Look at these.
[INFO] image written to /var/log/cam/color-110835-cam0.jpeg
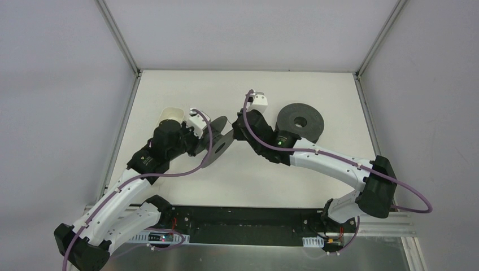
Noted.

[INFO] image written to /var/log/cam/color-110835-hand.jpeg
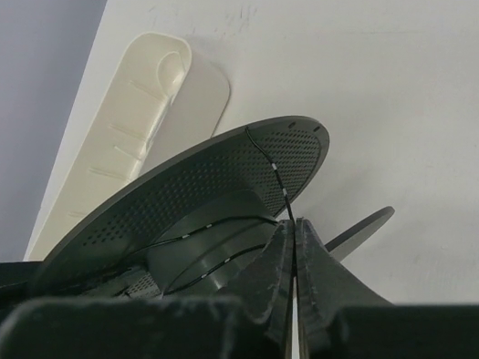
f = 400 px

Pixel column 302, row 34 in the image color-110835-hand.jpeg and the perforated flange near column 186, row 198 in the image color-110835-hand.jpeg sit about 31 centimeters from each other.
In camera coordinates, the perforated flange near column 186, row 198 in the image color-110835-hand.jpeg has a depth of 20 centimeters.
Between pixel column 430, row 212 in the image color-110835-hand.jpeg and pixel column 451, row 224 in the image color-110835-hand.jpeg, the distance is 2 centimeters.
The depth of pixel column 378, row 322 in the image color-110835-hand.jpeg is 3 centimeters.
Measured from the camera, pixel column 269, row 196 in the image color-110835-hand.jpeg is 24 centimeters away.
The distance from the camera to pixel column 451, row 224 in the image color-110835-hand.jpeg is 31 centimeters.
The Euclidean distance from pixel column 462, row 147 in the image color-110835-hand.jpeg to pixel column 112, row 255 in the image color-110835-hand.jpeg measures 29 centimeters.
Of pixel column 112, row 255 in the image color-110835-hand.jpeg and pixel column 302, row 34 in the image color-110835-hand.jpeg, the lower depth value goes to pixel column 112, row 255 in the image color-110835-hand.jpeg.
